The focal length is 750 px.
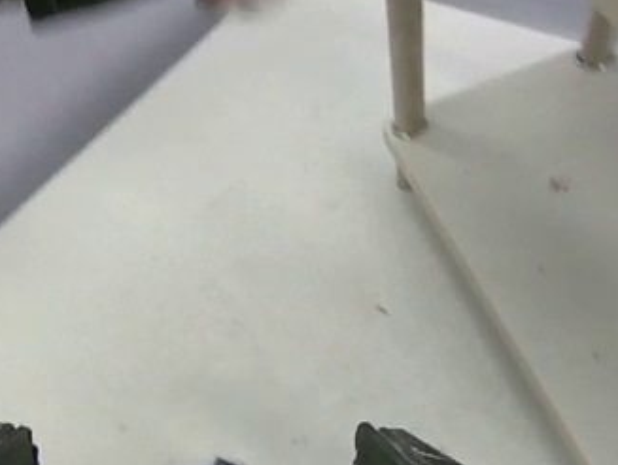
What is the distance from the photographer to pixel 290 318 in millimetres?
627

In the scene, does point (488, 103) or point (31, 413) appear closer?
point (31, 413)

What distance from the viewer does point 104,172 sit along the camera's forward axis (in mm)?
779

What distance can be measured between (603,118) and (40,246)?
51.6 centimetres

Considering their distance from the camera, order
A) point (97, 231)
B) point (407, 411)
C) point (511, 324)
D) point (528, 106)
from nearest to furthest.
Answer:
point (511, 324) → point (407, 411) → point (528, 106) → point (97, 231)

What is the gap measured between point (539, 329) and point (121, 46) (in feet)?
1.84

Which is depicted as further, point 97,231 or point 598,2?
point 97,231

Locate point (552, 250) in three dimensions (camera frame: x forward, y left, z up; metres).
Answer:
(0.553, -0.169, -0.014)

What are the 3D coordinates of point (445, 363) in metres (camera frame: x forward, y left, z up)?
(0.581, -0.102, -0.101)

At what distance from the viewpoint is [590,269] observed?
0.54 m

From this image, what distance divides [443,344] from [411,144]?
6.59 inches

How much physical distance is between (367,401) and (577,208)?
0.20 meters

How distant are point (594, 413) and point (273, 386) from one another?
0.23 m

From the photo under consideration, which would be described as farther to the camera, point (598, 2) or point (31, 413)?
point (31, 413)

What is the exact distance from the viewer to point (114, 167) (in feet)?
2.57

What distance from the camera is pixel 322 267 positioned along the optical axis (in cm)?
65.6

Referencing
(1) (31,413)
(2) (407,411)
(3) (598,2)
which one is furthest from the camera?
(1) (31,413)

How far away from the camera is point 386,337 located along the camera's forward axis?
1.978 ft

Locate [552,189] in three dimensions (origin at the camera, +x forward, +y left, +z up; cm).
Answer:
(58.6, -17.7, 3.0)

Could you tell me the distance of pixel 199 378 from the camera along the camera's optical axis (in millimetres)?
602

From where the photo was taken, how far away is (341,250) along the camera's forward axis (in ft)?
2.18

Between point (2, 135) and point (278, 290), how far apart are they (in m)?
0.35

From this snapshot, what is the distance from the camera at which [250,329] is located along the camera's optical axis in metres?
0.63
